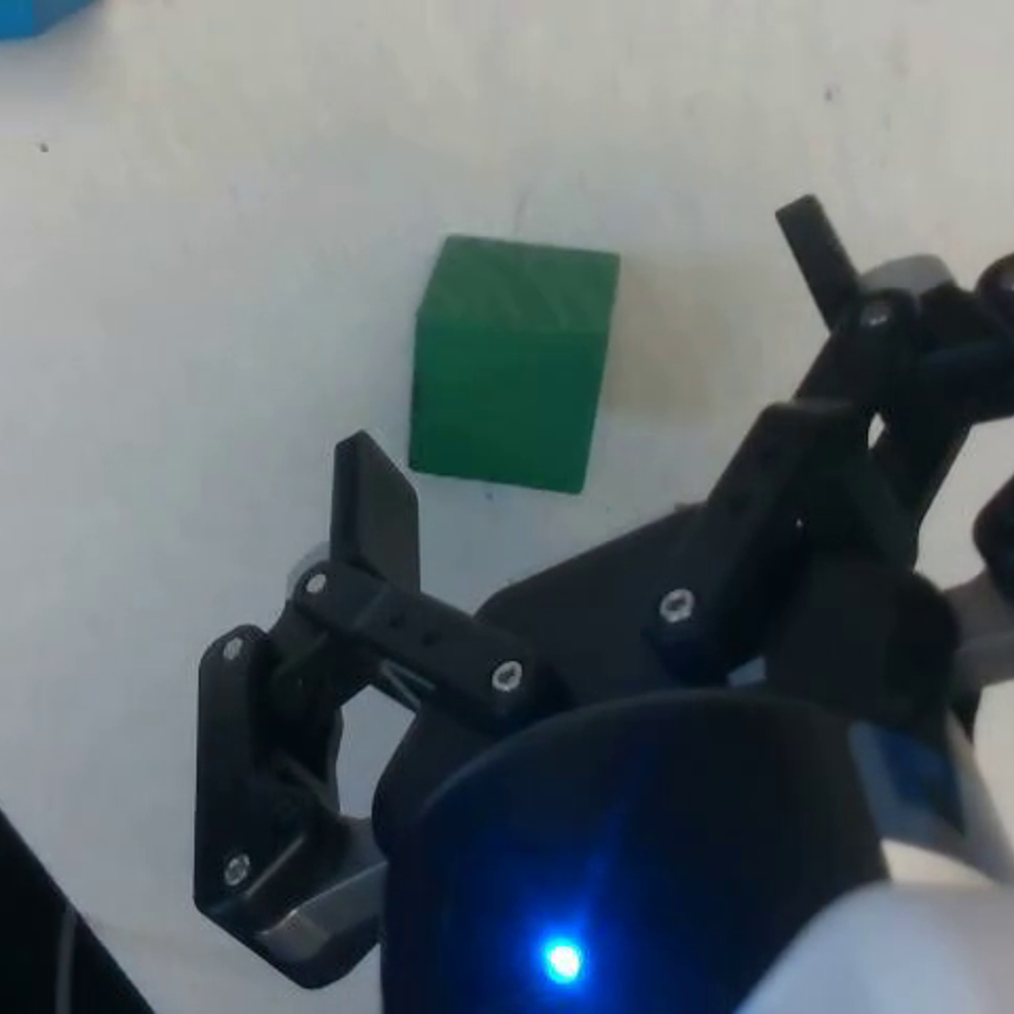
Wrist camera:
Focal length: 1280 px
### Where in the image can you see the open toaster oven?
not in this picture

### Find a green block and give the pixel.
[512, 366]

